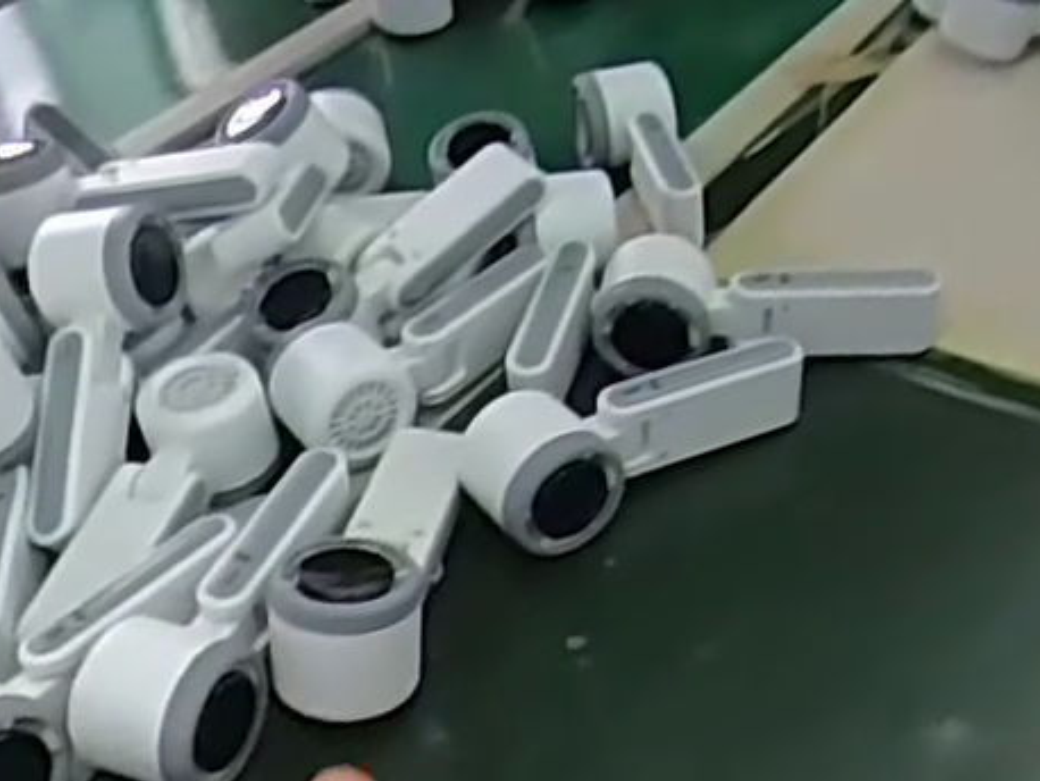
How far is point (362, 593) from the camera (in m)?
0.599
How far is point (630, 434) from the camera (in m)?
0.651
